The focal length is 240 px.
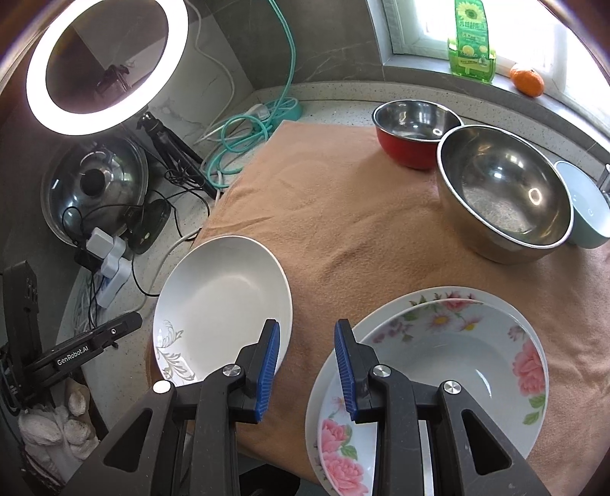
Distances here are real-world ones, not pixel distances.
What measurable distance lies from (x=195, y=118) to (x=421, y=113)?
1.506 feet

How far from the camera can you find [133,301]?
35.2 cm

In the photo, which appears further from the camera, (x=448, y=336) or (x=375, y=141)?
(x=375, y=141)

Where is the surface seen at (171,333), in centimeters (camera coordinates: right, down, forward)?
(-16.2, 8.2, 24.1)

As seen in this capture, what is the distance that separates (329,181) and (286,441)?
0.285 m

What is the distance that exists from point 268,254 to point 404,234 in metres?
0.133

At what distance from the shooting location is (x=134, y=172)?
446mm

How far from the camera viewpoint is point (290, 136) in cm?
34.4

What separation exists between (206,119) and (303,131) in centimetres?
27.3

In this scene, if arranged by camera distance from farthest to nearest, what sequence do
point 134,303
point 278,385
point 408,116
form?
point 134,303 > point 408,116 > point 278,385

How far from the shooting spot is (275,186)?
0.977 feet

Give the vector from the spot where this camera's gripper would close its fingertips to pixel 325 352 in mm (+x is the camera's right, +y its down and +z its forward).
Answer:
(15, 39, 64)

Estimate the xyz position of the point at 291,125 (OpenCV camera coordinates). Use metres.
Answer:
(-0.027, -0.243, 0.359)

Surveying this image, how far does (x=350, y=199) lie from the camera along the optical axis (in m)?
0.252

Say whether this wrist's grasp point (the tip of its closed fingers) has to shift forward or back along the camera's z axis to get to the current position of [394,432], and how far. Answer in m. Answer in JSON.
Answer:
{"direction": "back", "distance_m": 0.079}

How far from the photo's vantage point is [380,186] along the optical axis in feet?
0.814

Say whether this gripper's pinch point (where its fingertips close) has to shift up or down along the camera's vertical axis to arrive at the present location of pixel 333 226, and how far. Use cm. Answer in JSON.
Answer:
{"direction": "up", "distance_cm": 7.7}

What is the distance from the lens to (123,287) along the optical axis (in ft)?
1.254

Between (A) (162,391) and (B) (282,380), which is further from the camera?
(B) (282,380)

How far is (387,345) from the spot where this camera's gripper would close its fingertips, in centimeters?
6.4

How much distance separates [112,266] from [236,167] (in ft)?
1.064

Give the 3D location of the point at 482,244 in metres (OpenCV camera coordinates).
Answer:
(0.139, -0.016, 0.147)

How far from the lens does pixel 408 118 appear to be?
0.246 meters

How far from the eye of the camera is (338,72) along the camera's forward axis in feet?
1.236

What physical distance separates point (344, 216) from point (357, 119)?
0.268m

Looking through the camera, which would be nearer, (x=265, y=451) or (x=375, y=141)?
(x=265, y=451)

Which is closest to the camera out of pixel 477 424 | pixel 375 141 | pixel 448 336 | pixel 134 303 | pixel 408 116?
pixel 477 424
